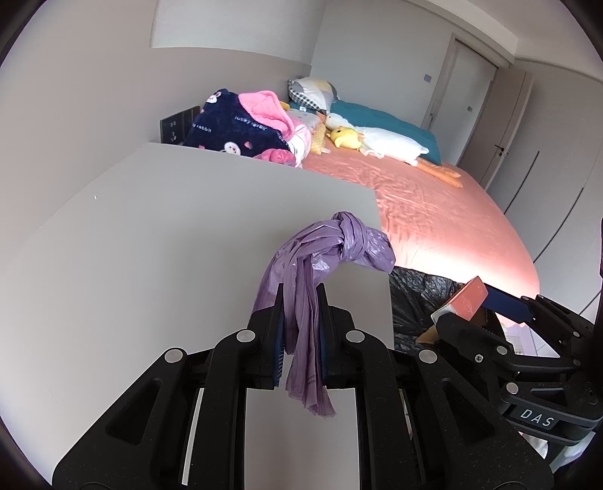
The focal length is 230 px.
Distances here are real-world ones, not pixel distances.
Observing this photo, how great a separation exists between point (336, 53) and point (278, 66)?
1.54 metres

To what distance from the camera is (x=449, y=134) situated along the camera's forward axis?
3.22 meters

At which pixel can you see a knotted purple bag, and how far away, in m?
[341, 241], 0.127 m

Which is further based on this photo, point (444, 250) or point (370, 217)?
point (444, 250)

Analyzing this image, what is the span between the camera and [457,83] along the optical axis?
2605 mm

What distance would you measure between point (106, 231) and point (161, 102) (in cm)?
35.2

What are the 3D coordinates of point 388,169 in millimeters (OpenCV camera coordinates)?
(513, -431, 1287)

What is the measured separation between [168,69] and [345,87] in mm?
2537

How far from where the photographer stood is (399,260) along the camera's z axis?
855 millimetres

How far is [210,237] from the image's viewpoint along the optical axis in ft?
0.80

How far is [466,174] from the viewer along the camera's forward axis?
1.78 metres

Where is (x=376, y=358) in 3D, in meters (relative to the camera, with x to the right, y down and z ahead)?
(0.024, 0.038, 0.066)

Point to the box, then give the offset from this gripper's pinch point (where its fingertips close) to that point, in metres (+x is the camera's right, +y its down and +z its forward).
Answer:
(469,302), offset (0.112, 0.006, -0.008)

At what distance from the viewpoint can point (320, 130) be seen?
1.38 metres

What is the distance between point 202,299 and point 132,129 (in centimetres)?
39.7

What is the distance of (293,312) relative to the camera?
9.7 cm

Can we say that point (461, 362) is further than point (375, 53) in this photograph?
No

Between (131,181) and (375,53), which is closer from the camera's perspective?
(131,181)

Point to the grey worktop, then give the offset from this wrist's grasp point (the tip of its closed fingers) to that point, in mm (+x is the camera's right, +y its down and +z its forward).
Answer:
(170, 245), offset (-144, -30, 92)

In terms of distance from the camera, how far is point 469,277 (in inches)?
33.55
